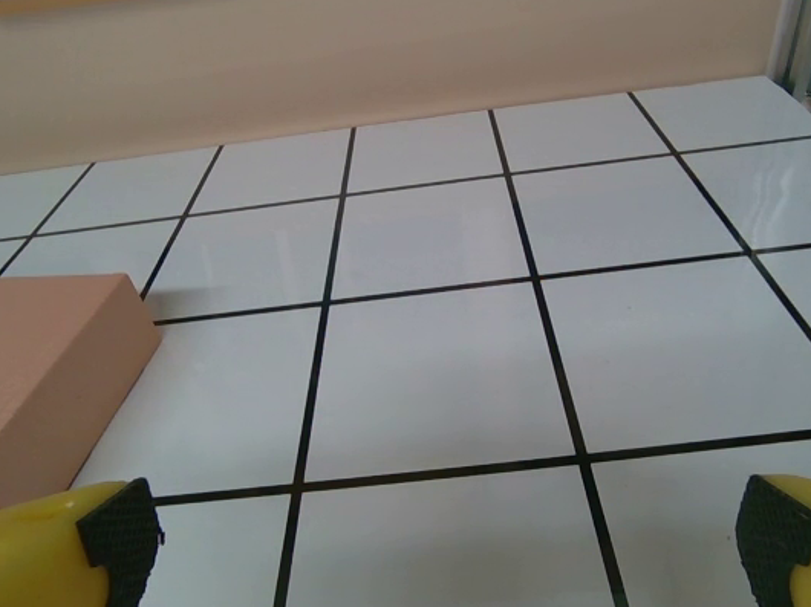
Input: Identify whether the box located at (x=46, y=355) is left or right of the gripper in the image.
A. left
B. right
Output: A.
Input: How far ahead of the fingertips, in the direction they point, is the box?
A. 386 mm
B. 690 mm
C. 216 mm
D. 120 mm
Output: D.
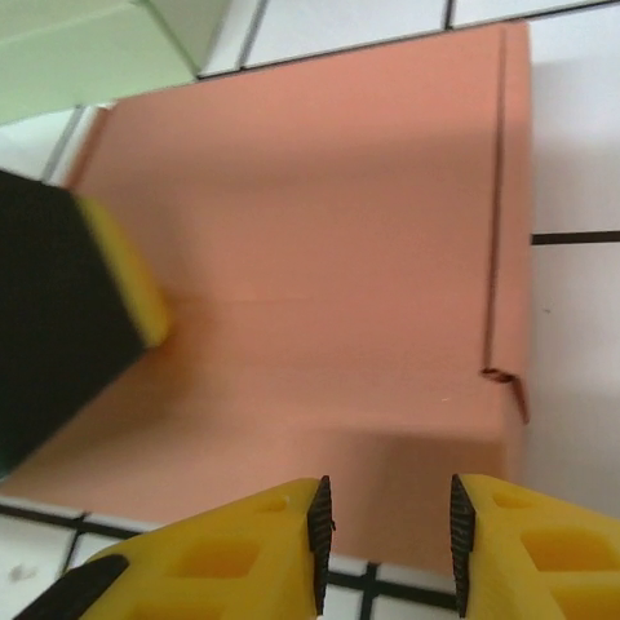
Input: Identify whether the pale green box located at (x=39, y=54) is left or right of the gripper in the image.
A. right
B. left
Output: B.
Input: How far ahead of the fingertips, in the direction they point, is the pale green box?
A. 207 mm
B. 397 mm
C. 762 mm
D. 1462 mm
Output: A.
